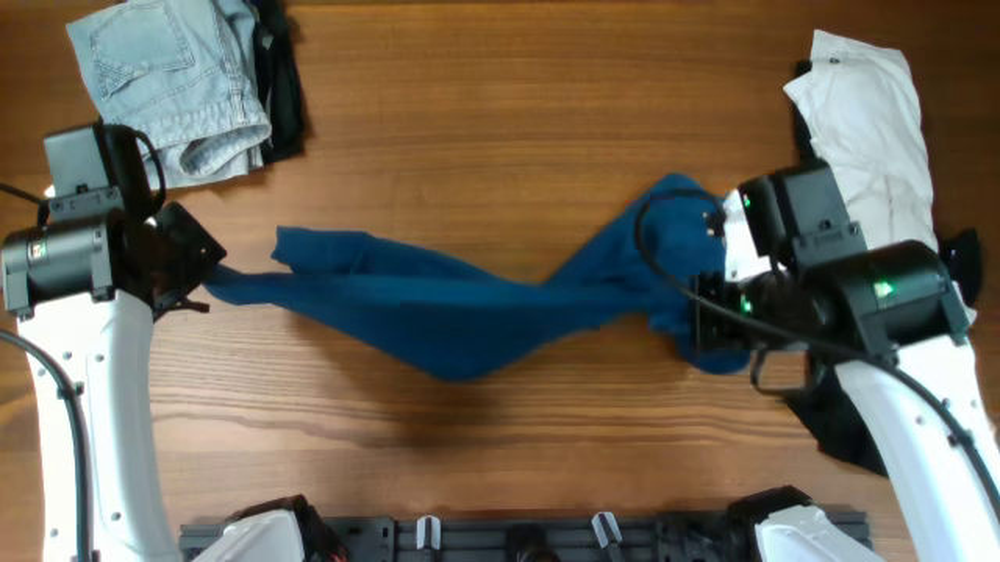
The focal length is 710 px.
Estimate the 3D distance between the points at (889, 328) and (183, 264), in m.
0.527
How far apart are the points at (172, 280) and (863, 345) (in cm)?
50.2
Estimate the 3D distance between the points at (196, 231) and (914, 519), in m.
0.584
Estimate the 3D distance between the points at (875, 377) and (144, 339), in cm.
45.2
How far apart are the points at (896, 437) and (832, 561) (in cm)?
20.9
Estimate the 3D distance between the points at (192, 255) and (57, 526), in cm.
28.6
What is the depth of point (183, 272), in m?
0.602
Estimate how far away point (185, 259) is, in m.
0.607
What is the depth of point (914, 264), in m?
0.426
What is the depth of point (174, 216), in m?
0.624
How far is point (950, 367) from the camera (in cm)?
41.1
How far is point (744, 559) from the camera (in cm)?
71.1
